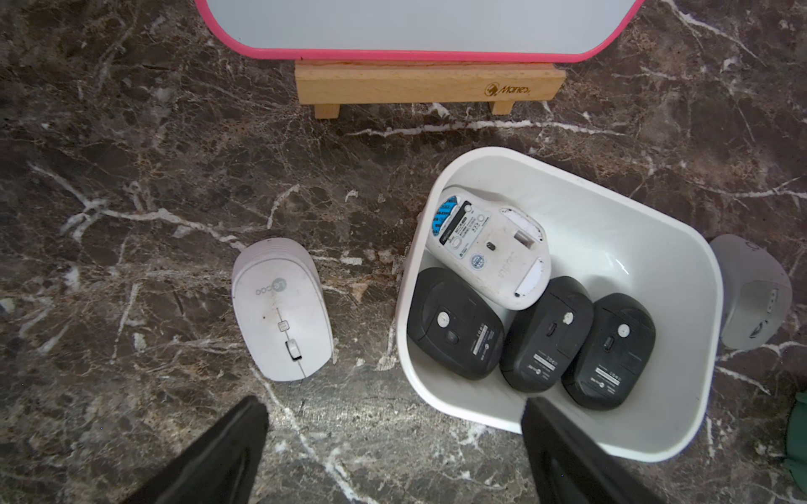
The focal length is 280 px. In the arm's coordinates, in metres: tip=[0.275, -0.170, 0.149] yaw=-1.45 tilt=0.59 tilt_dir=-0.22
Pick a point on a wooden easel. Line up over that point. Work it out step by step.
Wooden easel: at (332, 82)
Spot straight below the gripper: (358, 332)
Error right in the picture ≈ -0.023 m
Error up in the picture ≈ 0.154 m
Picture right, in the arm's axes = (cos(yaw), sin(yaw)) = (cos(-1.45), sin(-1.45)) = (0.121, -0.993)
Picture up, in the arm's axes = (-sin(yaw), cos(yaw)) = (0.993, 0.121)
Move = error right * picture right + error up * picture up = -0.023 * (0.121, -0.993) + 0.154 * (0.993, 0.121) = (0.150, 0.041) m
New position = tip + move = (0.275, -0.170) + (0.150, 0.041) = (0.425, -0.129) m
Length of the move = sqrt(0.150^2 + 0.041^2) = 0.156 m
Already lined up (within 0.02 m)? 0.156 >= 0.02, so no
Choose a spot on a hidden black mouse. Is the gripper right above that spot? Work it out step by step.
Hidden black mouse: at (455, 328)
Spot straight below the gripper: (358, 332)
Error right in the picture ≈ 0.067 m
Error up in the picture ≈ 0.006 m
Picture right, in the arm's axes = (cos(yaw), sin(yaw)) = (cos(-1.45), sin(-1.45)) = (0.121, -0.993)
Picture up, in the arm's axes = (-sin(yaw), cos(yaw)) = (0.993, 0.121)
Move = error right * picture right + error up * picture up = 0.067 * (0.121, -0.993) + 0.006 * (0.993, 0.121) = (0.014, -0.066) m
New position = tip + move = (0.275, -0.170) + (0.014, -0.066) = (0.289, -0.236) m
Length of the move = sqrt(0.014^2 + (-0.066)^2) = 0.067 m
Lined up (within 0.02 m)? 0.067 >= 0.02, so no
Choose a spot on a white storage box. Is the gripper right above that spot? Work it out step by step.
White storage box: at (626, 249)
Spot straight below the gripper: (358, 332)
Error right in the picture ≈ 0.246 m
Error up in the picture ≈ 0.064 m
Picture right, in the arm's axes = (cos(yaw), sin(yaw)) = (cos(-1.45), sin(-1.45)) = (0.121, -0.993)
Picture up, in the arm's axes = (-sin(yaw), cos(yaw)) = (0.993, 0.121)
Move = error right * picture right + error up * picture up = 0.246 * (0.121, -0.993) + 0.064 * (0.993, 0.121) = (0.093, -0.237) m
New position = tip + move = (0.275, -0.170) + (0.093, -0.237) = (0.368, -0.407) m
Length of the move = sqrt(0.093^2 + (-0.237)^2) = 0.255 m
Lined up (within 0.02 m)? 0.255 >= 0.02, so no
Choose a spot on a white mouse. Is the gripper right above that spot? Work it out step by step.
White mouse: at (278, 303)
Spot straight below the gripper: (358, 332)
Error right in the picture ≈ -0.056 m
Error up in the picture ≈ 0.026 m
Picture right, in the arm's axes = (cos(yaw), sin(yaw)) = (cos(-1.45), sin(-1.45)) = (0.121, -0.993)
Picture up, in the arm's axes = (-sin(yaw), cos(yaw)) = (0.993, 0.121)
Move = error right * picture right + error up * picture up = -0.056 * (0.121, -0.993) + 0.026 * (0.993, 0.121) = (0.019, 0.059) m
New position = tip + move = (0.275, -0.170) + (0.019, 0.059) = (0.294, -0.111) m
Length of the move = sqrt(0.019^2 + 0.059^2) = 0.062 m
Lined up (within 0.02 m)? 0.062 >= 0.02, so no
